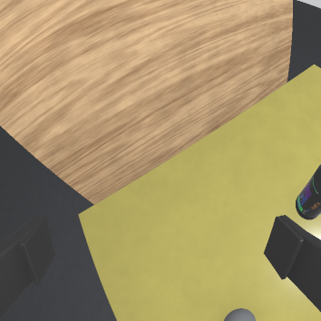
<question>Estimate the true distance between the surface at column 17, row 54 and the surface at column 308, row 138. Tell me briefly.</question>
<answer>Close to 67.4 centimeters.</answer>
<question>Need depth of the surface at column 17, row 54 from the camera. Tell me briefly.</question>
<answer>Roughly 28.1 centimeters from the viewpoint.</answer>
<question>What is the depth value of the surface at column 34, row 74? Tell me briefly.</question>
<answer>Its depth is about 32.3 centimeters.</answer>
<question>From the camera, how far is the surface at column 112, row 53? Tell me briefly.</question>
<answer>Around 38.1 centimeters.</answer>
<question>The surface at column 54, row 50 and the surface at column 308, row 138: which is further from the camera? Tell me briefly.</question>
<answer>Probably the surface at column 308, row 138.</answer>
